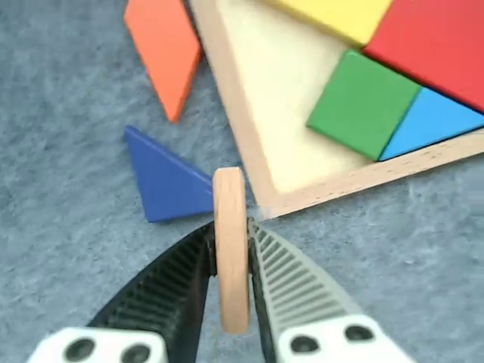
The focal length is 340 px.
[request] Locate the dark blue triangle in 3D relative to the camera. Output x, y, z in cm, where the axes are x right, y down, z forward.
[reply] (-3.1, 0.3, 16.2)
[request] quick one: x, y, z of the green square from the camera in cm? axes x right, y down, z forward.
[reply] (5.2, -3.4, 14.6)
